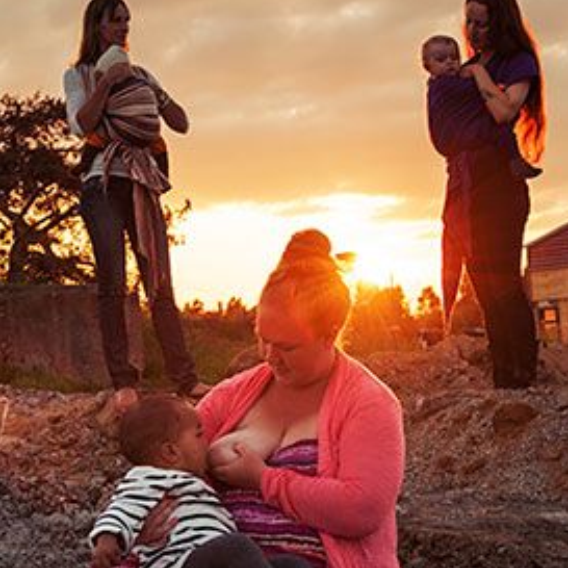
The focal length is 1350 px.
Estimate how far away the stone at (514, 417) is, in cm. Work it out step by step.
Endpoints: (491, 417), (536, 417)
True size ≈ 28.1 cm
Apparent size = 536 − 491 = 45 px
Distance = focal length × true size ÷ apparent size = 1350 × 28.1 ÷ 45 = 843.0 cm
